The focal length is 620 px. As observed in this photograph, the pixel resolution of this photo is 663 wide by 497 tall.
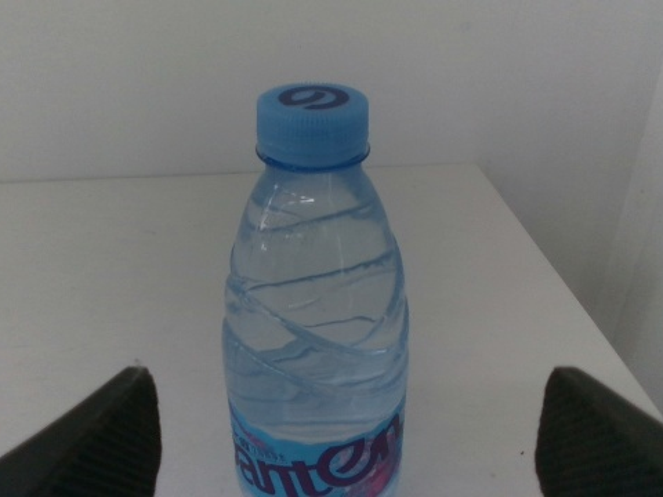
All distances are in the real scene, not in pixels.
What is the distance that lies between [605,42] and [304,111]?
438 mm

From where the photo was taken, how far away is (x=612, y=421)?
0.094 m

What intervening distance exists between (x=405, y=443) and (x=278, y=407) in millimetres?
106

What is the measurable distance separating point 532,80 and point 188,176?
0.300m

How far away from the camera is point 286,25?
477mm

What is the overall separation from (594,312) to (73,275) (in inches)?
19.62

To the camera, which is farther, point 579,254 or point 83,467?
point 579,254

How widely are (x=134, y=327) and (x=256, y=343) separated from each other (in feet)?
0.600

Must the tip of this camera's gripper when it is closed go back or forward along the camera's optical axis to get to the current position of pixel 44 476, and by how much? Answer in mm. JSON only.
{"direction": "back", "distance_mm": 42}

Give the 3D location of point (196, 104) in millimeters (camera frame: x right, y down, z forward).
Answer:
(-109, -117, 504)

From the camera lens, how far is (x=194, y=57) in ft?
1.585

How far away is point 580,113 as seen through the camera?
0.544 metres

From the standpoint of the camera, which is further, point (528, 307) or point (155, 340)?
point (528, 307)

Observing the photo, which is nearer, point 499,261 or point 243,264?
point 243,264

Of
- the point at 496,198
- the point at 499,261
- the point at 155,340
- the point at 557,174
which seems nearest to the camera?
the point at 155,340

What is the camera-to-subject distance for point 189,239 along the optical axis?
0.443 m

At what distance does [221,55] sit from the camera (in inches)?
19.08

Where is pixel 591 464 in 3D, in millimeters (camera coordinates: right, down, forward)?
(41, 34, 99)

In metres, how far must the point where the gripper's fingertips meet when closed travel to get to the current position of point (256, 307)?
0.080

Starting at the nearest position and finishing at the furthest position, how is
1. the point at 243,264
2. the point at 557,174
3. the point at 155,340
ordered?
the point at 243,264 < the point at 155,340 < the point at 557,174

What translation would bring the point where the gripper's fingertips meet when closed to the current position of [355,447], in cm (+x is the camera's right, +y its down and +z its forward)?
(0.4, 3.6, 9.2)

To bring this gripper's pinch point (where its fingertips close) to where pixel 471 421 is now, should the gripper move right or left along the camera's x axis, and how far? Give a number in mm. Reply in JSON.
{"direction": "right", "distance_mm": 63}

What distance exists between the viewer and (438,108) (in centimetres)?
52.8

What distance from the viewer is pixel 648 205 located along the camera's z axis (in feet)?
1.776

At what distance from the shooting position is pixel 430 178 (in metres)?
0.536

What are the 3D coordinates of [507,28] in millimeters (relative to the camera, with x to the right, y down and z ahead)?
(139, -174, 498)

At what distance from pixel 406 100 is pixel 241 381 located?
1.210 ft
